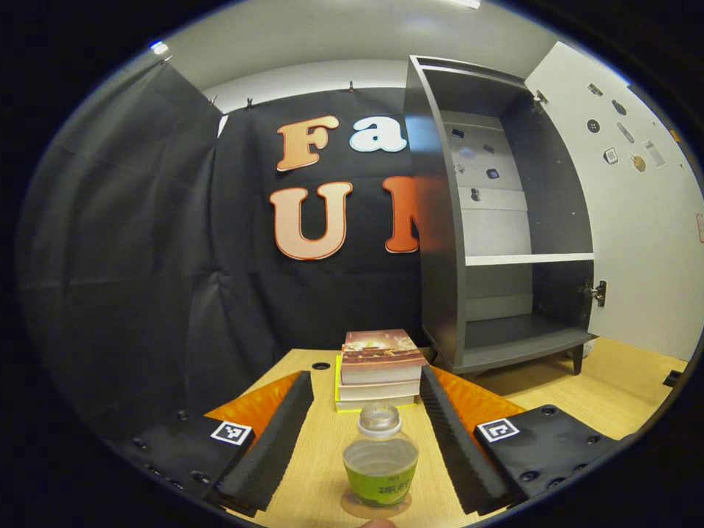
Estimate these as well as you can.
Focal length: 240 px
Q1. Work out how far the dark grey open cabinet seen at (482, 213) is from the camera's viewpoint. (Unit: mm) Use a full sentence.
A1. The distance from the camera to the dark grey open cabinet seen at (482, 213) is 610 millimetres.

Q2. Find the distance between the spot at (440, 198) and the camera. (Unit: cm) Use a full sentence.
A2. From the viewpoint of this photo, the spot at (440, 198) is 41.8 centimetres away.

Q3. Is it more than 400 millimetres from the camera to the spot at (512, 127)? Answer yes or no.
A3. yes

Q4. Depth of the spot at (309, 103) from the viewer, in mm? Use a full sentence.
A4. Measured from the camera, the spot at (309, 103) is 877 millimetres away.

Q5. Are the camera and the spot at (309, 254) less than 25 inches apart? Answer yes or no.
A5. no

